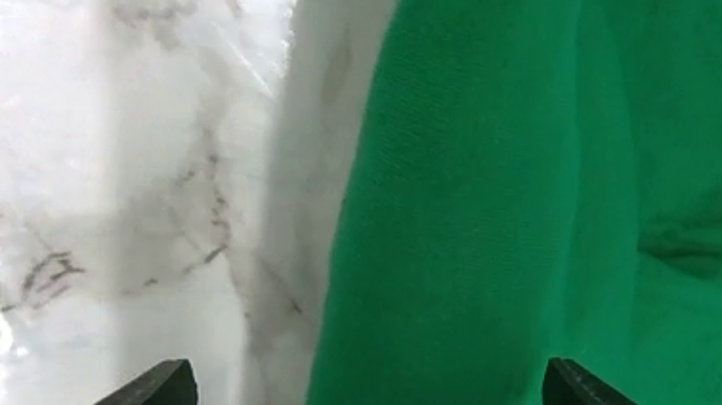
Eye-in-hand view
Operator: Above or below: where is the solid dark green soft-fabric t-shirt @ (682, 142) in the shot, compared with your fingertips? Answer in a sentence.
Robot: In the shot, the solid dark green soft-fabric t-shirt @ (682, 142) is above the fingertips.
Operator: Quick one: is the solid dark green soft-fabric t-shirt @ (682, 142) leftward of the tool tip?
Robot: No
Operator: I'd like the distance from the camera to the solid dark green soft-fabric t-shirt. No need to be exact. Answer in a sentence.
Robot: The solid dark green soft-fabric t-shirt has a depth from the camera of 0.19 m.
